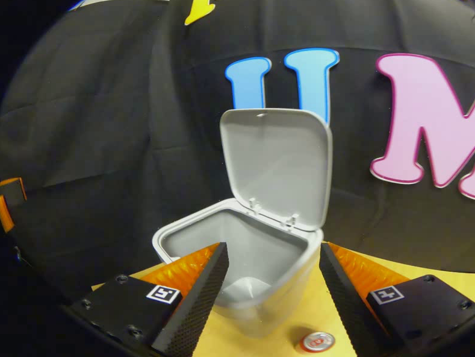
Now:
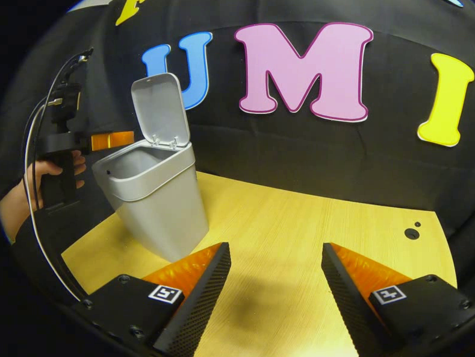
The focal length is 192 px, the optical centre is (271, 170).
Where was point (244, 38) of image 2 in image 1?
[392, 72]
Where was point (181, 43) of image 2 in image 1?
[289, 60]
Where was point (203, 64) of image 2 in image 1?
[324, 97]
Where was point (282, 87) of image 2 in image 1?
[435, 152]
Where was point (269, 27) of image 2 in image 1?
[427, 63]
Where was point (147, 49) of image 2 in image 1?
[234, 61]
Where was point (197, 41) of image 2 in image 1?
[315, 62]
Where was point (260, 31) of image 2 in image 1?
[415, 65]
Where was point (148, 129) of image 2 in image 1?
[243, 186]
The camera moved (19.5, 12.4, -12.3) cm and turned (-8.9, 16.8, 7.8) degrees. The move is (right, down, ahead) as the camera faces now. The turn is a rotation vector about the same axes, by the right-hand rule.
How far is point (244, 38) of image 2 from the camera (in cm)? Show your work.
Match in image 1: (392, 72)
Lens distortion: too large to triangulate
Estimated depth: about 42.1 cm
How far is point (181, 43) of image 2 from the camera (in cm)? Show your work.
Match in image 1: (289, 60)
Lens distortion: too large to triangulate
Estimated depth: about 47.4 cm
